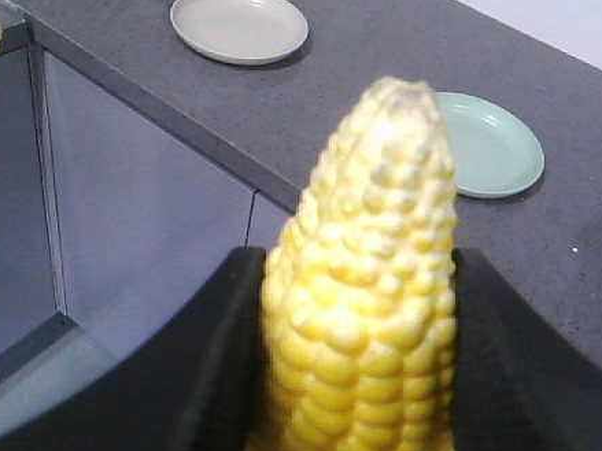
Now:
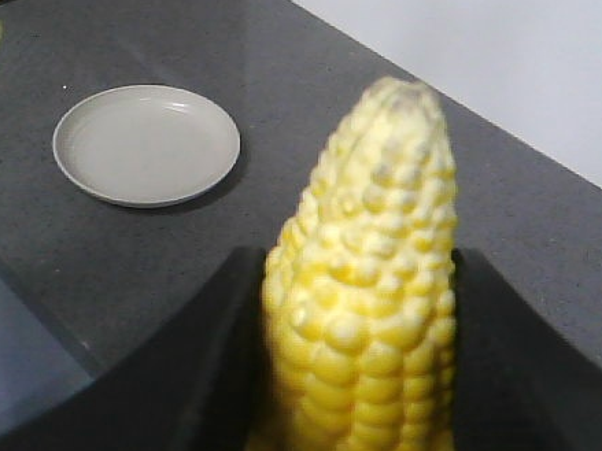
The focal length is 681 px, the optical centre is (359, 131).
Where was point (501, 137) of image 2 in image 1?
[497, 25]
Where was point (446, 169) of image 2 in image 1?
moved
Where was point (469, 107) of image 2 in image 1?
[470, 5]
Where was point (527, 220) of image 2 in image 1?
[524, 77]
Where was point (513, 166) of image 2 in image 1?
[509, 44]
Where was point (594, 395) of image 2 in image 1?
on the gripper
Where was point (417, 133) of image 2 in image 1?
moved
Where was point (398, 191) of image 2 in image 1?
moved
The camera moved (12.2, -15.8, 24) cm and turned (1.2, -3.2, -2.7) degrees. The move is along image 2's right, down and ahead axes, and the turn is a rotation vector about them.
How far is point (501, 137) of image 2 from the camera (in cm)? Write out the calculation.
In image 1: (497, 25)
Lens distortion: small
With the camera's turn undone = (497, 25) rotated by (-1.2, 3.2, 2.7) degrees = (541, 46)
Disparity in y = 46 - 137 = -91 px
Pixels from centre = 46 - 131 = -85 px
Depth = (focal length × move down - pixels from centre × move ahead) / disparity = (681 × (-15.8) - (-85) × 24) / (-91) = (-10759.8 - (-2040)) / (-91) = -8719.8 / (-91) = 95.8 cm
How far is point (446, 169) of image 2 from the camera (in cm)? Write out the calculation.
In image 1: it moved, so can't triangulate
Depth by eye ≈ 10.9 cm
